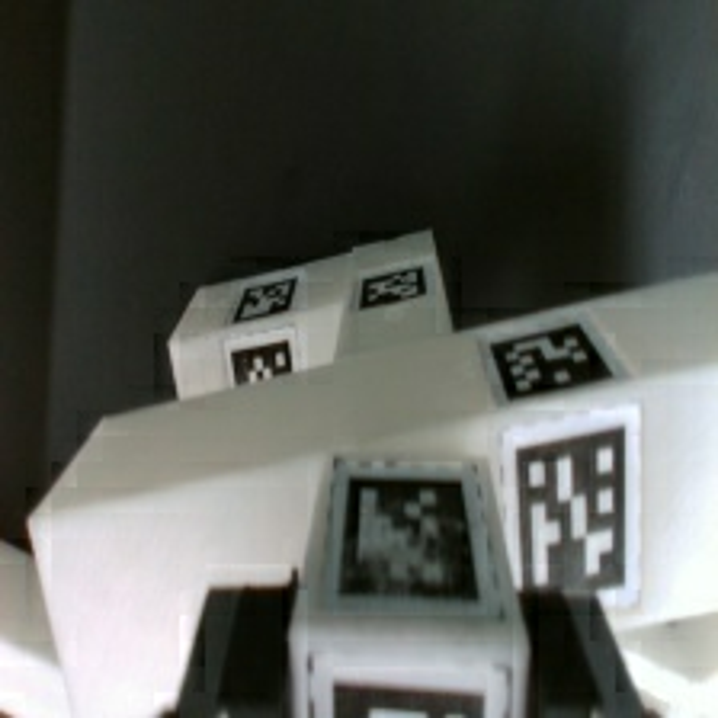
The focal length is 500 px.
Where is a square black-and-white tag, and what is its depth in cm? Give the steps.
Pixel: (572, 485)
Endpoints: (511, 506), (639, 506)
Size in pixels = 639 - 511 = 128 px
True size ≈ 2.4 cm
Distance from the camera = focal length · true size / size in pixels = 500 · 2.4 / 128 = 9.4 cm
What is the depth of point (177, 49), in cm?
18.2
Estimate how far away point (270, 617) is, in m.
0.072
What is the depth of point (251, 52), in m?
0.181
